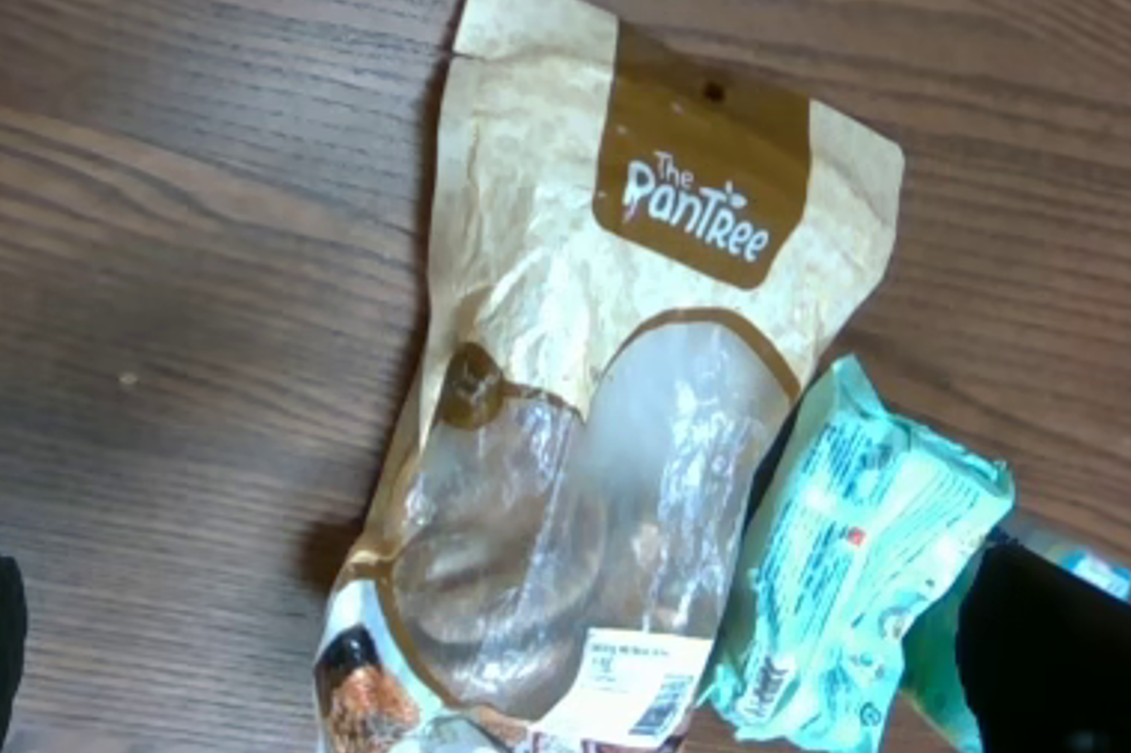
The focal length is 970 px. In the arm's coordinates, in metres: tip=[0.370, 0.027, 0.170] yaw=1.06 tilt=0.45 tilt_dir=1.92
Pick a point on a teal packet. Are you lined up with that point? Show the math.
Teal packet: at (879, 513)
Going straight down, the gripper lands at: (278, 293)
Offset right in the picture: about 0.177 m
Offset up in the picture: about -0.070 m
Picture right, in the arm's axes = (cos(yaw), sin(yaw)) = (cos(1.06), sin(1.06)) = (0.489, 0.872)
Picture up, in the arm's axes = (-sin(yaw), cos(yaw)) = (-0.872, 0.489)
Move = offset right * picture right + offset up * picture up = 0.177 * (0.489, 0.872) + (-0.070) * (-0.872, 0.489) = (0.148, 0.120) m
New position = tip + move = (0.370, 0.027) + (0.148, 0.120) = (0.518, 0.147) m
Distance to move = sqrt(0.148^2 + 0.120^2) = 0.191 m
Lined up (within 0.02 m)? 0.191 >= 0.02, so no
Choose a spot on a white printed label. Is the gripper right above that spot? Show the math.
White printed label: at (623, 706)
Going straight down, the gripper lands at: (278, 293)
Offset right in the picture: about 0.091 m
Offset up in the picture: about -0.117 m
Picture right, in the arm's axes = (cos(yaw), sin(yaw)) = (cos(1.06), sin(1.06)) = (0.489, 0.872)
Picture up, in the arm's axes = (-sin(yaw), cos(yaw)) = (-0.872, 0.489)
Move = offset right * picture right + offset up * picture up = 0.091 * (0.489, 0.872) + (-0.117) * (-0.872, 0.489) = (0.147, 0.022) m
New position = tip + move = (0.370, 0.027) + (0.147, 0.022) = (0.517, 0.049) m
Distance to move = sqrt(0.147^2 + 0.022^2) = 0.149 m
Lined up (within 0.02 m)? 0.149 >= 0.02, so no
